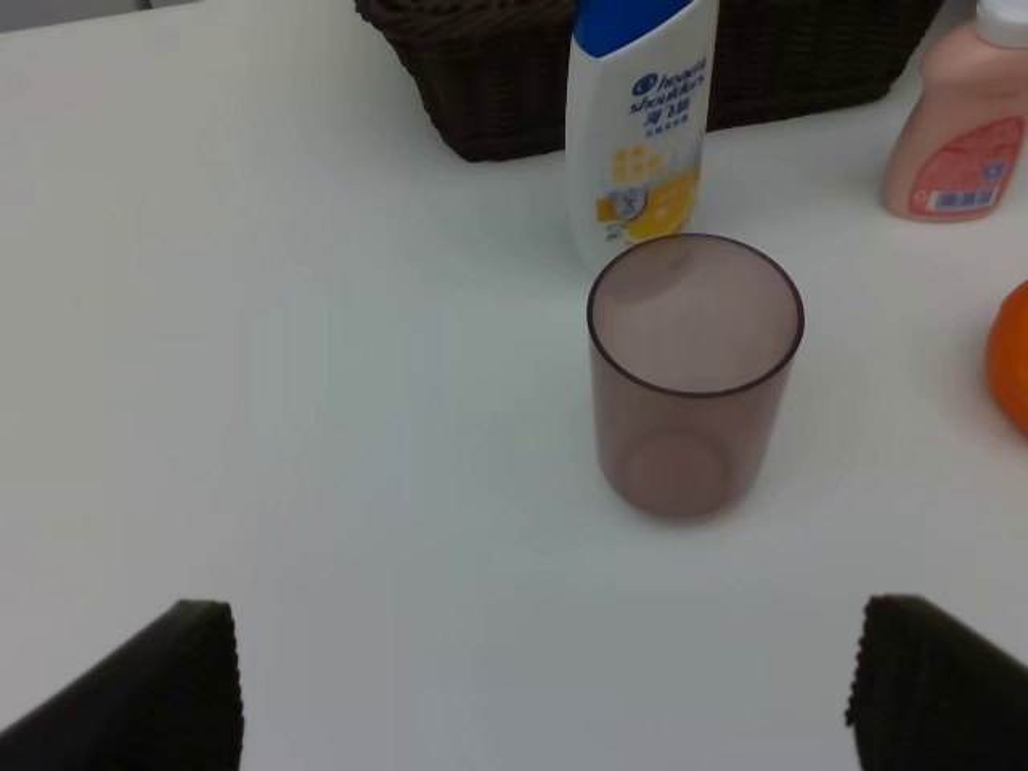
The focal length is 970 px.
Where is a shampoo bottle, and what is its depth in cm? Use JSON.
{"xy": [641, 129], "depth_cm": 37.0}
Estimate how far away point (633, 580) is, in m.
0.376
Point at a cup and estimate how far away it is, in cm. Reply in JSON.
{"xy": [694, 373], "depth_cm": 36.8}
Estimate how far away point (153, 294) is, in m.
0.474
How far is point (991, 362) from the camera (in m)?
0.404
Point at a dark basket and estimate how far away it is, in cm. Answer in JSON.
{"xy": [484, 89], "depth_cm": 46.4}
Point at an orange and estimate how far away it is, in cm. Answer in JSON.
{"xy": [1012, 357], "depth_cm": 38.8}
